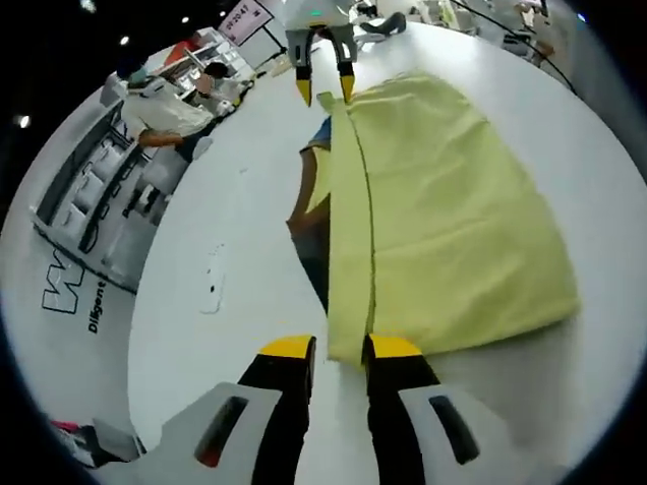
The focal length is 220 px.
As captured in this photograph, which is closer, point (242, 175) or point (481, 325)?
point (481, 325)

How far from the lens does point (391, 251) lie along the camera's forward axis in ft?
0.488

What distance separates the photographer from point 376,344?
3.79 inches

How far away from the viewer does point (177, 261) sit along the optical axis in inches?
14.75

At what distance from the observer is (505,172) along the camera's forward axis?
0.114 metres

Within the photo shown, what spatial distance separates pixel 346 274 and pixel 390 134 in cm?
16.0

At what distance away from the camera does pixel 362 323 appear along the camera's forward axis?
0.123m

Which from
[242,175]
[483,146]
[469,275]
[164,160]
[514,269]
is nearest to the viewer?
[514,269]

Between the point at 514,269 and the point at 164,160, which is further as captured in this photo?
the point at 164,160

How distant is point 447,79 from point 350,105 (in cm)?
15.8

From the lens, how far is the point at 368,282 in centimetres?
13.8

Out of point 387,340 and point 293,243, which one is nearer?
point 387,340

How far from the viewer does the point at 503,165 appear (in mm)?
117

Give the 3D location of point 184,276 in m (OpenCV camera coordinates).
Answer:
(-0.247, 0.060, 0.324)

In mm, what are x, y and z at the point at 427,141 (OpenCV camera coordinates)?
(100, -97, 175)

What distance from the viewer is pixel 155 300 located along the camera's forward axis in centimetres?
38.4

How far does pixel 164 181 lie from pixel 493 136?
2.180 m

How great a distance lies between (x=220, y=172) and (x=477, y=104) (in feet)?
1.697

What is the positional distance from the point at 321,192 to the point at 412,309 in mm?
144

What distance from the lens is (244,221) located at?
0.280 metres

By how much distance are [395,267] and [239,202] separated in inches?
10.34

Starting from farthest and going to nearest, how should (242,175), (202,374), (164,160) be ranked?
(164,160)
(242,175)
(202,374)

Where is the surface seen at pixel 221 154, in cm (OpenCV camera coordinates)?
(-30.0, -25.7, 54.5)
